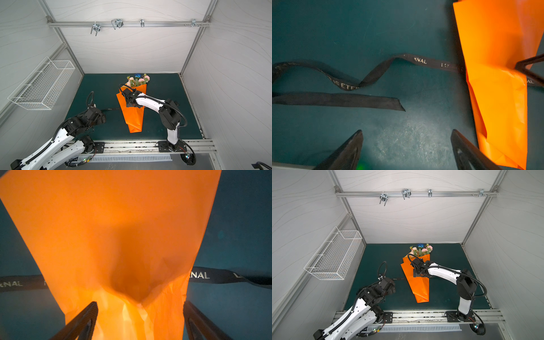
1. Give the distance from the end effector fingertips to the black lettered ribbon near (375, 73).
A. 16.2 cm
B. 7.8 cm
A
